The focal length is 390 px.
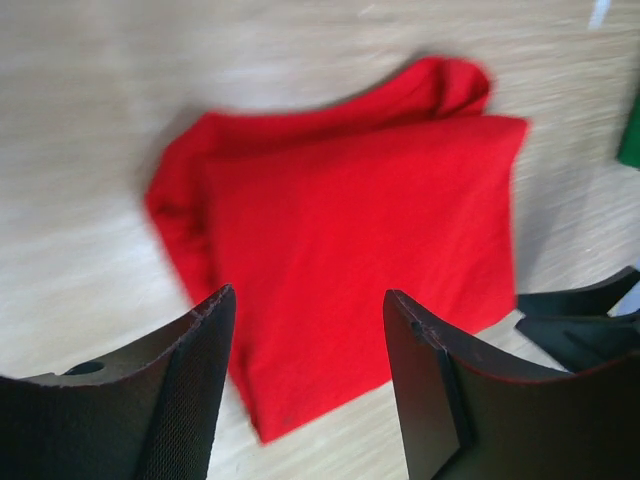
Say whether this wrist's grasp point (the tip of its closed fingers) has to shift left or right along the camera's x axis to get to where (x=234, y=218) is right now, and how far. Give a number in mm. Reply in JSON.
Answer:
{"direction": "left", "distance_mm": 40}

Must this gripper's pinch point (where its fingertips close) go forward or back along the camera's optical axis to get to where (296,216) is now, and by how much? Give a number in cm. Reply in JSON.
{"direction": "forward", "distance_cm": 6.4}

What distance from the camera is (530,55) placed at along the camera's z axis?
303 millimetres

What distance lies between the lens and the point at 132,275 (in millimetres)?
207

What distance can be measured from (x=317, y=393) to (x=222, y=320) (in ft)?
0.577

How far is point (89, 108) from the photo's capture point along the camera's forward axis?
0.169 meters

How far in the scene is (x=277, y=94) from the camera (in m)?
0.211

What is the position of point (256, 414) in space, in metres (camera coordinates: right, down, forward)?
(-0.043, 0.116, 0.262)

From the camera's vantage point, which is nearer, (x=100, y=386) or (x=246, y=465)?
(x=100, y=386)

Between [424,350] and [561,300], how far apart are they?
0.375 m

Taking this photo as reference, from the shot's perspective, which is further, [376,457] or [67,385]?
[376,457]

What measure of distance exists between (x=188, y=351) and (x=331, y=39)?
0.188 m

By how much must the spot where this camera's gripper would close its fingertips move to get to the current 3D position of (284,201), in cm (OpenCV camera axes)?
(-1.6, -4.0, 5.8)

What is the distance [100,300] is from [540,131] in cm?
36.7

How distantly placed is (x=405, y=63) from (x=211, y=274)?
0.175 m

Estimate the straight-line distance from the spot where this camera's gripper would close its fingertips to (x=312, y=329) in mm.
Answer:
111

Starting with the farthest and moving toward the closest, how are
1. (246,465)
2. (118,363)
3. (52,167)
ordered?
(246,465) → (52,167) → (118,363)

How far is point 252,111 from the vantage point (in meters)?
0.207

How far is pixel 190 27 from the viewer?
17.7 cm

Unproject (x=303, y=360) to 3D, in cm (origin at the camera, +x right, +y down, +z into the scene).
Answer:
(-1.1, 7.8, 25.9)

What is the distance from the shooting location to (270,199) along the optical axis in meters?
0.204

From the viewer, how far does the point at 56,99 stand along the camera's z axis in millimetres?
162

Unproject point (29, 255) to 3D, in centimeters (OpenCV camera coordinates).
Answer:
(-13.4, 0.6, 17.9)

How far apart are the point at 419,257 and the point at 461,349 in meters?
0.194

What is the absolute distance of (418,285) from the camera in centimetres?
28.1

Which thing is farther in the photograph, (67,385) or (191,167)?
(191,167)

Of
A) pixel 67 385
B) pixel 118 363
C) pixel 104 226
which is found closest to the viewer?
pixel 67 385
